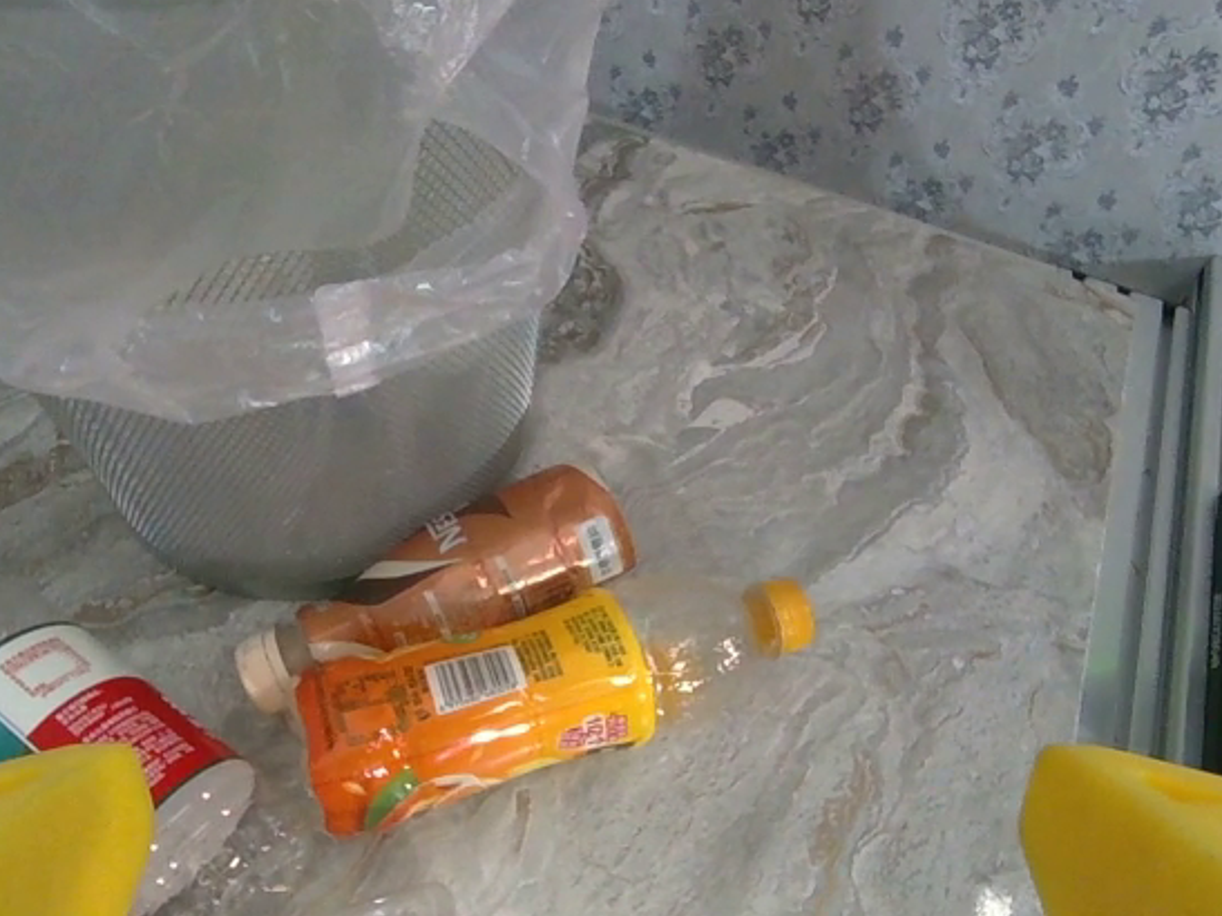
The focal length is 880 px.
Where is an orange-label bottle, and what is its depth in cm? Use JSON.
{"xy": [418, 727], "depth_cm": 30.0}
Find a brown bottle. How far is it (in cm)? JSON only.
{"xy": [499, 559], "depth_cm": 34.7}
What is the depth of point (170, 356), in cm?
23.4
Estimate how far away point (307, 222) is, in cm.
20.7
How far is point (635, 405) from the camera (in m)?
0.478
